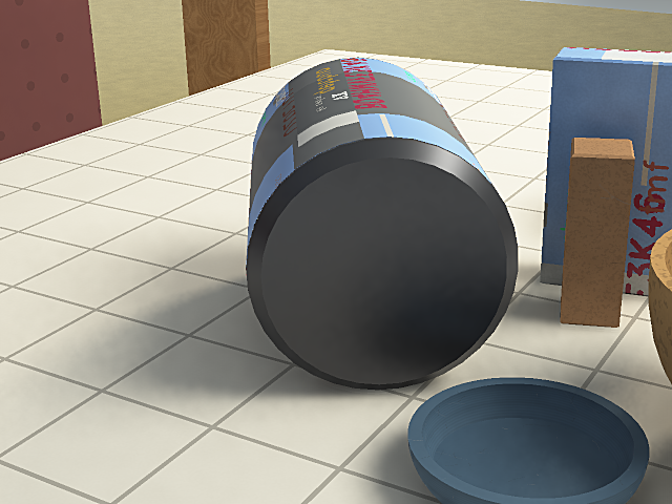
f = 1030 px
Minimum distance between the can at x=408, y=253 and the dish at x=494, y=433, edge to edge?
1.3 cm
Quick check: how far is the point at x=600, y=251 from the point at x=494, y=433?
8.0 cm
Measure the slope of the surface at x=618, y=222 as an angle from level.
90°
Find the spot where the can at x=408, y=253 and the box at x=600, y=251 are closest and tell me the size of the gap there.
2.3 cm
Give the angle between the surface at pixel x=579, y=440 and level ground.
0°
